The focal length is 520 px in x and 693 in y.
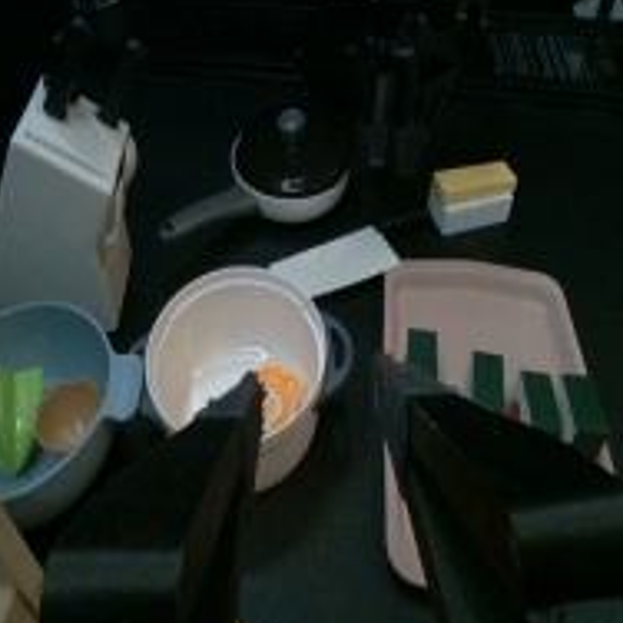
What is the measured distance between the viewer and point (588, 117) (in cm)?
58.0

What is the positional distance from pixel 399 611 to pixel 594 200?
367 mm

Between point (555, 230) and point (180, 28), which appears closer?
point (555, 230)

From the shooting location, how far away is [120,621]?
69mm

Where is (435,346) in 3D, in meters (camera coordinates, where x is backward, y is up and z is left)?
(-0.352, -0.018, -0.084)

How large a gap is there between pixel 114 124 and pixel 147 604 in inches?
14.17

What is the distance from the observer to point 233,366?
37.4 centimetres

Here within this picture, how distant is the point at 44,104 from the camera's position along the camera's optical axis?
345 millimetres

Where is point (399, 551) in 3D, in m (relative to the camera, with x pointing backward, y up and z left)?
(-0.304, -0.106, -0.051)

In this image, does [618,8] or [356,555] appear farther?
[618,8]

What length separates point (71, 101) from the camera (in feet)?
1.188

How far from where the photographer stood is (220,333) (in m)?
0.371

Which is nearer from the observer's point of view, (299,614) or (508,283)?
(299,614)

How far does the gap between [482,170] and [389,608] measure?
30.0cm

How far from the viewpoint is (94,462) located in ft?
1.010

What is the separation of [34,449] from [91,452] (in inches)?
2.46

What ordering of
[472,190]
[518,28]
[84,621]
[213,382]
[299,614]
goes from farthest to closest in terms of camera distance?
1. [518,28]
2. [472,190]
3. [213,382]
4. [299,614]
5. [84,621]

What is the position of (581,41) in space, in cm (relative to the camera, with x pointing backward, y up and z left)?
(-67.3, 26.5, -35.3)

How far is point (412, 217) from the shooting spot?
47.6 cm

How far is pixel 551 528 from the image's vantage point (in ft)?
0.238

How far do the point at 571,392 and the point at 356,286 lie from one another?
17.7cm

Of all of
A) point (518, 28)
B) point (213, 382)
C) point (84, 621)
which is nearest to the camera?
point (84, 621)

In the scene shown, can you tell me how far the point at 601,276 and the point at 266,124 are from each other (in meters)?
0.312
